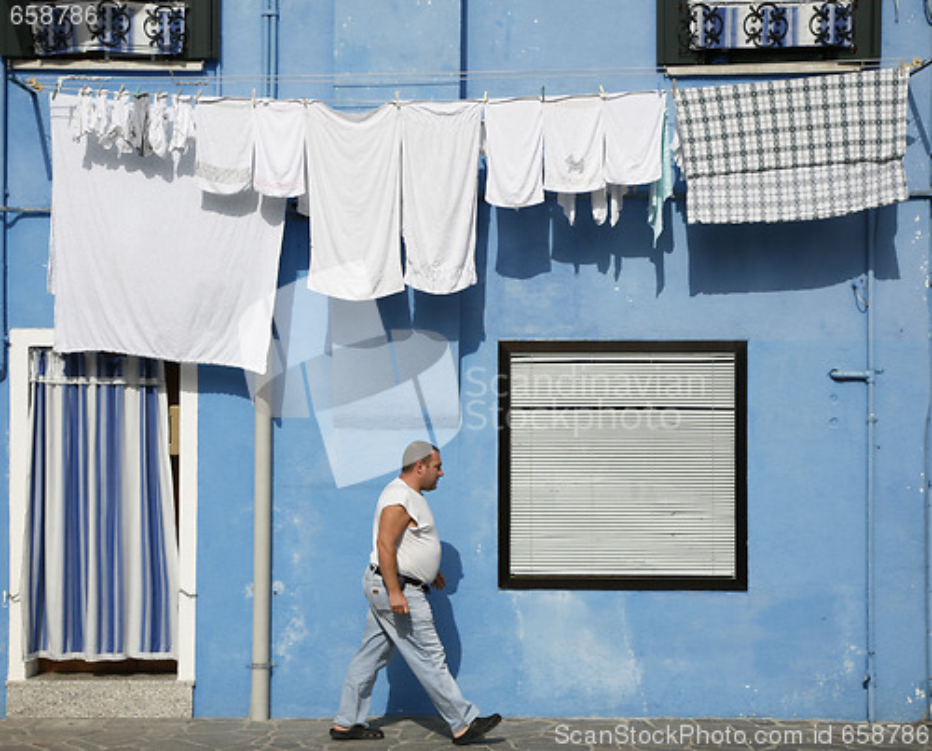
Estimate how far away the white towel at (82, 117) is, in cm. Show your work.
Edge pixels: (84, 89), (82, 138)
Actual span ≈ 31.6 cm
Span in pixels = √((84 - 82)² + (138 - 89)²) = 49 px
Focal length ≈ 1170 px
Depth = focal length · actual span / span in pixels = 1170 · 31.6 / 49 = 754.5 cm
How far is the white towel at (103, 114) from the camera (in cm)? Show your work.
Edge pixels: (102, 89), (101, 145)
Actual span ≈ 35.4 cm
Span in pixels = √((102 - 101)² + (145 - 89)²) = 56 px
Depth = focal length · actual span / span in pixels = 1170 · 35.4 / 56 = 739.6 cm
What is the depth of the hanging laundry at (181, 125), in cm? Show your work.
Edge pixels: (182, 96), (180, 153)
Actual span ≈ 36.7 cm
Span in pixels = √((182 - 180)² + (153 - 96)²) = 57 px
Depth = focal length · actual span / span in pixels = 1170 · 36.7 / 57 = 753.3 cm
